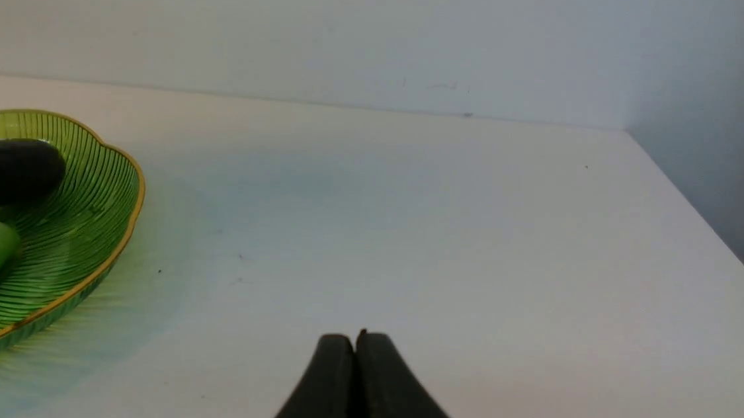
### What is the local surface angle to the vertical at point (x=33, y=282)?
87°

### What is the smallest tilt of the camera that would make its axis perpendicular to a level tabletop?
56°

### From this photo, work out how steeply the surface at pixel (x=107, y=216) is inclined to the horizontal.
40°

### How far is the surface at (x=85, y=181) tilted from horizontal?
44°

